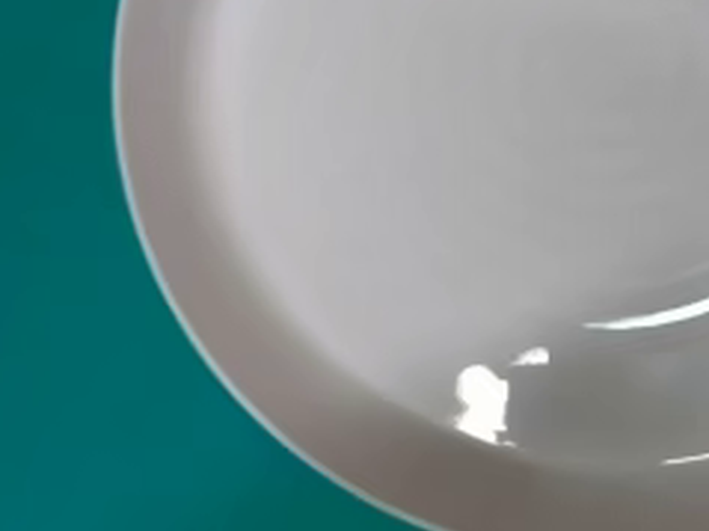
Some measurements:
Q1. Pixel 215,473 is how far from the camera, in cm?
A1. 19.4 centimeters

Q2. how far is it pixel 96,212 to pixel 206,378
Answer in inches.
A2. 1.7 inches

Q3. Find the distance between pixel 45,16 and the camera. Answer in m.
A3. 0.222 meters

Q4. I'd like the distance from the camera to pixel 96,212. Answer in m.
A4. 0.210 meters

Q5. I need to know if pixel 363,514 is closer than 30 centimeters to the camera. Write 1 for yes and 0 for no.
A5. 1

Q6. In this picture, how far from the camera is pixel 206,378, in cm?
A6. 19.8 centimeters

